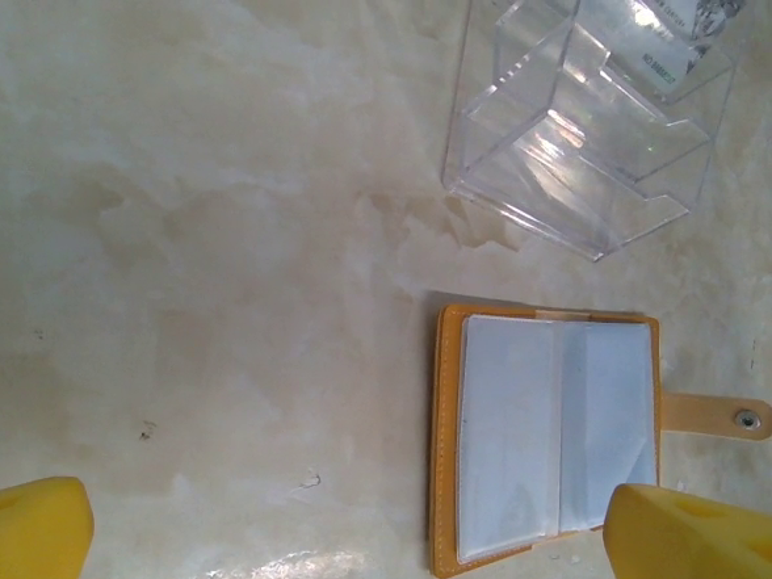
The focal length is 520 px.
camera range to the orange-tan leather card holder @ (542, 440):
221 mm
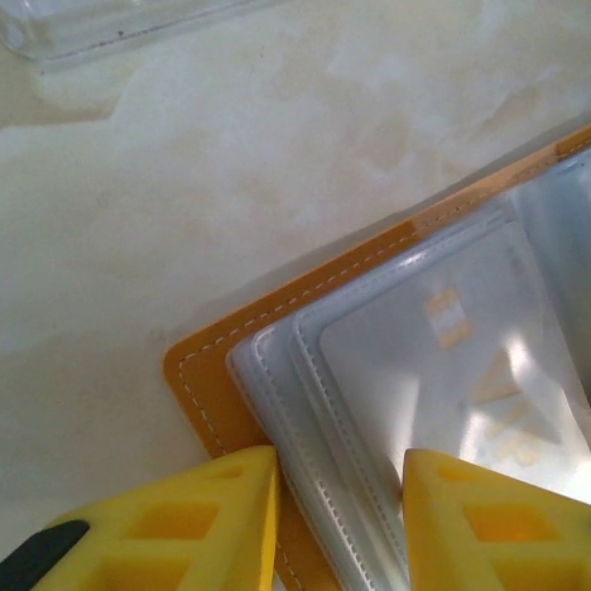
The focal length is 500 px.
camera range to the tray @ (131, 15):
85 mm
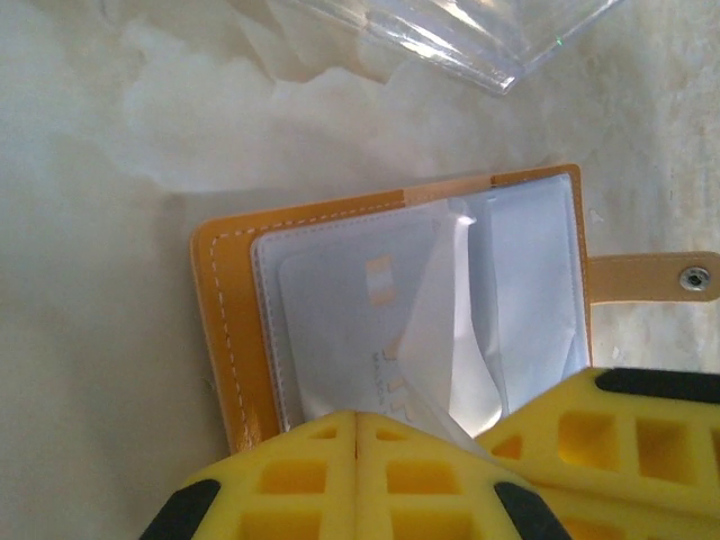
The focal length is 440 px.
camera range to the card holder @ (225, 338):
85 mm
